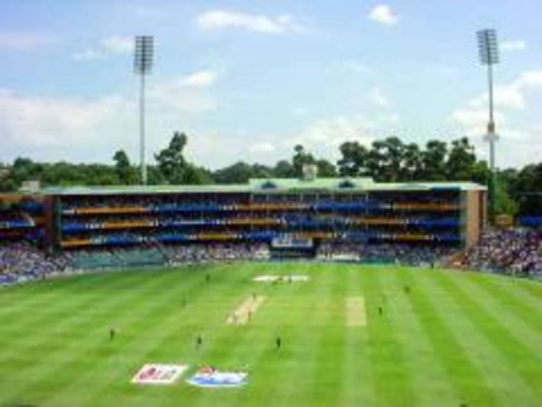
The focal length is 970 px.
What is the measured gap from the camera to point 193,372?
59.9 meters

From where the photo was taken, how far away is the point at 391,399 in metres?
52.8

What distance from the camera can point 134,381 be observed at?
57125 mm

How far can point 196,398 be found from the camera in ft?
175

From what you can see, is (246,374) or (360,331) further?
(360,331)

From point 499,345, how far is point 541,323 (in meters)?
10.4

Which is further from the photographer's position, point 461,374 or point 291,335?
point 291,335

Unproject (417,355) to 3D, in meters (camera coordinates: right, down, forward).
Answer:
(9.77, 10.13, 64.44)

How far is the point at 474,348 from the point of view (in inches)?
2618

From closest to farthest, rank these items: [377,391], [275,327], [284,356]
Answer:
[377,391] → [284,356] → [275,327]

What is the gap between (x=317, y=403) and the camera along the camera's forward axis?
51875 mm

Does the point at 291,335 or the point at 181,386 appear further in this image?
the point at 291,335

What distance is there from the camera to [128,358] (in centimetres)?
6406

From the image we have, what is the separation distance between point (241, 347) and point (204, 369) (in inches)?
310

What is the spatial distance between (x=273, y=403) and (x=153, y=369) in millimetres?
11090

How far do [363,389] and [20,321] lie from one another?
35.8 meters

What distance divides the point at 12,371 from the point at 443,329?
107 ft

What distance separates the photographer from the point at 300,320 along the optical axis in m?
79.2

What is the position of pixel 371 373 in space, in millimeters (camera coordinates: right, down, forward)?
(6109, 10371, 58875)

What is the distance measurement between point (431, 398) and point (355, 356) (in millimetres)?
11848

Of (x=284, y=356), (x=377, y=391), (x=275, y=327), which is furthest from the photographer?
(x=275, y=327)

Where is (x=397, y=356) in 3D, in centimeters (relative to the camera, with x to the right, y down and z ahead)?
(840, 1017, 6412)

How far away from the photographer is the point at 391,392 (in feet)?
178
